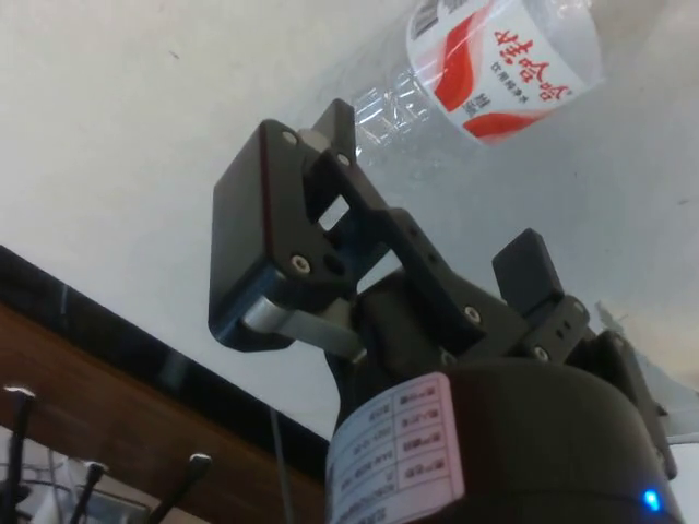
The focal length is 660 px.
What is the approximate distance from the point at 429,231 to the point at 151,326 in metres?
0.298

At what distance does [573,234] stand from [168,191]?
0.257 metres

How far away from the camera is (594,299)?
439mm

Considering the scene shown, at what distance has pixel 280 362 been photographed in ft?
1.977

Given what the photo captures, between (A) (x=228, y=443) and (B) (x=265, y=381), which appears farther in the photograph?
(A) (x=228, y=443)

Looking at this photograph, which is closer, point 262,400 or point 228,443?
point 262,400

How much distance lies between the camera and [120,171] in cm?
43.3

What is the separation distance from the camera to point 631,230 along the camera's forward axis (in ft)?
1.256

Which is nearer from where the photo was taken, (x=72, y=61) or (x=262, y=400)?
(x=72, y=61)

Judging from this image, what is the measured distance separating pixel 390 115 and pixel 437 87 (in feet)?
0.310

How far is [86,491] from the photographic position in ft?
3.522

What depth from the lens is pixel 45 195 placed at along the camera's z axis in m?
0.469

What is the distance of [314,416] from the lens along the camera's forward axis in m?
0.684

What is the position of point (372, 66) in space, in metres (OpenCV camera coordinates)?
(0.011, -0.103, 0.330)

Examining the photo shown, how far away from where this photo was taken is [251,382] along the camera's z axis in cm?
64.7

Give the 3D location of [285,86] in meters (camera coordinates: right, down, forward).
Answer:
(-0.034, -0.099, 0.350)

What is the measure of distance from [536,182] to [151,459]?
0.833m
